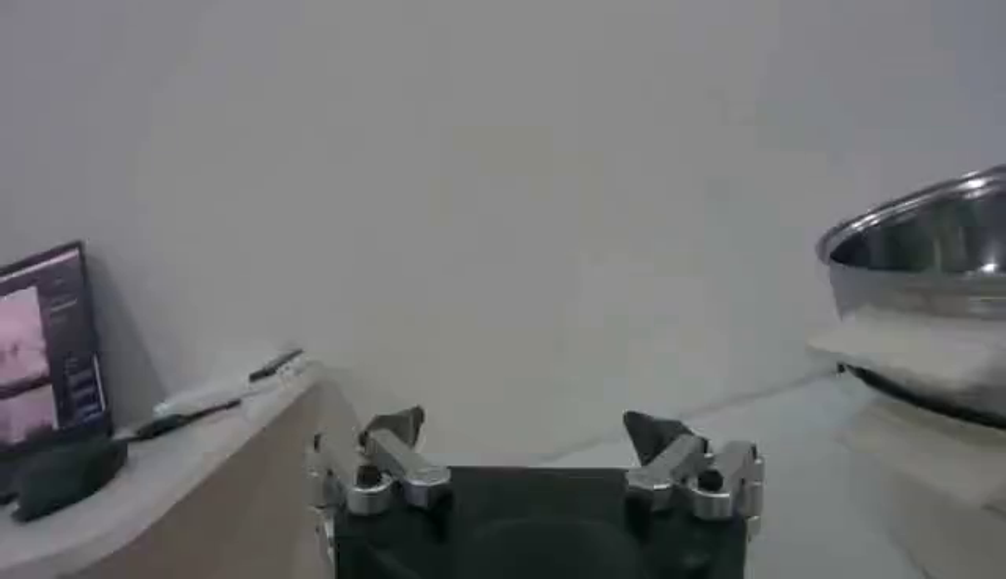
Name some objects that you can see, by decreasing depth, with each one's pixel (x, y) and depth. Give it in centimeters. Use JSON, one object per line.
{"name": "laptop", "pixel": [52, 394], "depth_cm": 63.0}
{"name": "metal bowl", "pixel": [940, 249], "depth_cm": 38.2}

